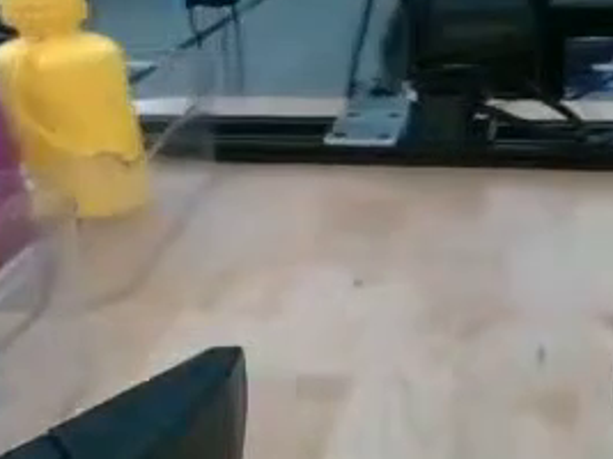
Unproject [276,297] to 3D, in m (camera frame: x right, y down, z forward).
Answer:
(-0.018, 0.042, 0.462)

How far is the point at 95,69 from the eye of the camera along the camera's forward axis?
524mm

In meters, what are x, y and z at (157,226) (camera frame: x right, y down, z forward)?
(-0.110, -0.002, 0.561)

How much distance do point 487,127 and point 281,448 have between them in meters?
0.38

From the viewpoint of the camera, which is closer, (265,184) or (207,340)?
(207,340)

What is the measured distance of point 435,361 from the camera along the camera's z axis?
15.57 inches

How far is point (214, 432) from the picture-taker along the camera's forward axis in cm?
9.0

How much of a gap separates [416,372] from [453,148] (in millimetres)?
277

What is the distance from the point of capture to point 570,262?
0.48m

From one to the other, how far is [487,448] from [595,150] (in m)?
0.34

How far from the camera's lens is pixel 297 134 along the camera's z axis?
2.199 ft

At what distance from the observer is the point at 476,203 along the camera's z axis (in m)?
0.57

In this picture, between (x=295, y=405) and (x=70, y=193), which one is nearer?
(x=295, y=405)

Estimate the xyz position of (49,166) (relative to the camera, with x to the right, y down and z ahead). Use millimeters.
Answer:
(-183, -45, 541)

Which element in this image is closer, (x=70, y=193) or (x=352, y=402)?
(x=352, y=402)

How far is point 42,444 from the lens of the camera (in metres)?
0.07

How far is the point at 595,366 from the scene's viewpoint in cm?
38.3

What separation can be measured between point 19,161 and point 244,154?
0.20 meters

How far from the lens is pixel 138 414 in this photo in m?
0.08

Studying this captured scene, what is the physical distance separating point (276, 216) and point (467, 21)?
20.4 centimetres

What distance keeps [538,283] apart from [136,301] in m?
0.25
